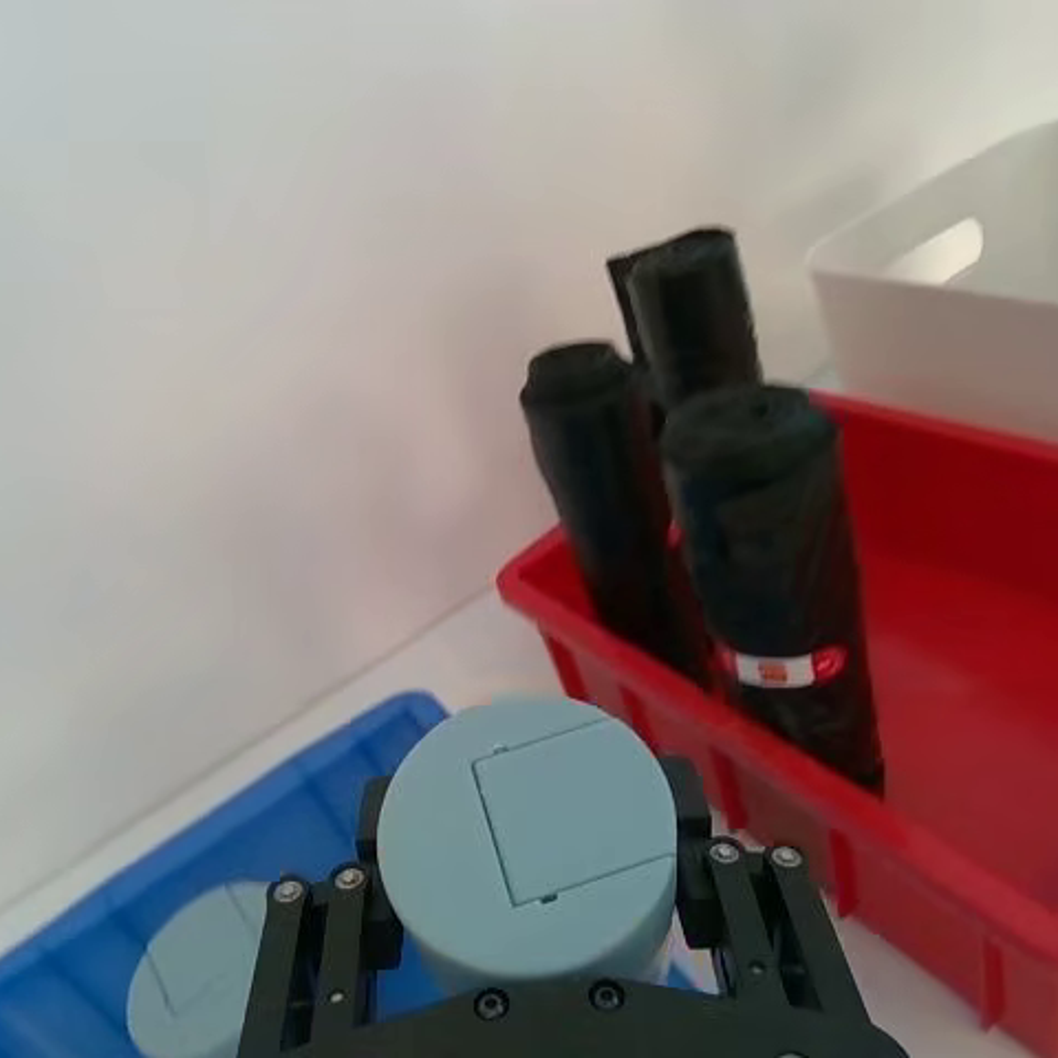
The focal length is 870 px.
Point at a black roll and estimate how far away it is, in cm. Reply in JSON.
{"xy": [748, 452], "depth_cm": 20.0}
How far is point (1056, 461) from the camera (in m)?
0.308
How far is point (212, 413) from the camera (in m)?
0.366
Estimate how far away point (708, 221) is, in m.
0.475
